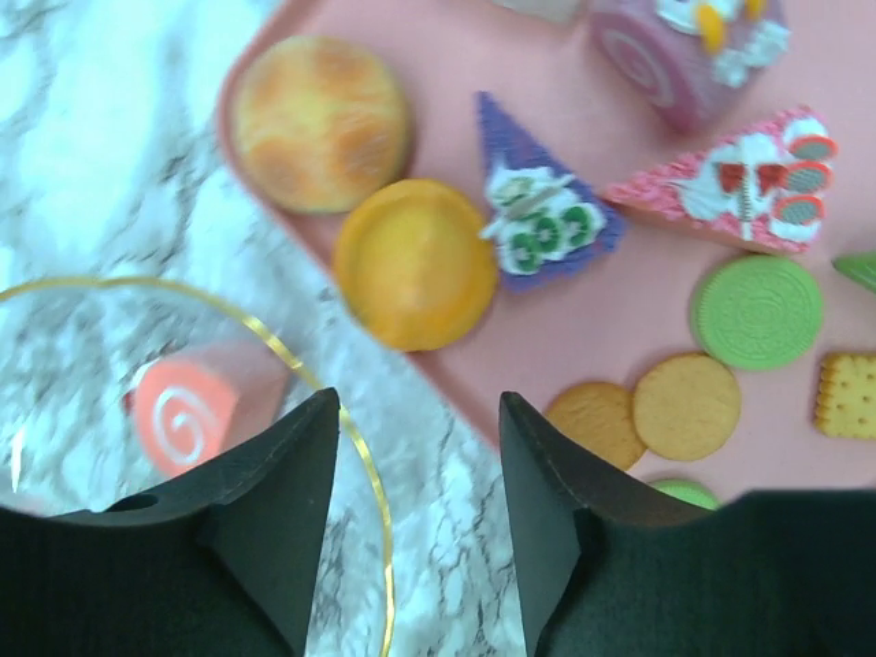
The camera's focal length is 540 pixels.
(1) Is the closest approach of the TCP's axis to the purple cake slice within 20 millimetres?
Solution: nope
(2) how much do we shift the wrist sideways to center the fingers on the pink tray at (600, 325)
Solution: 71 millimetres right
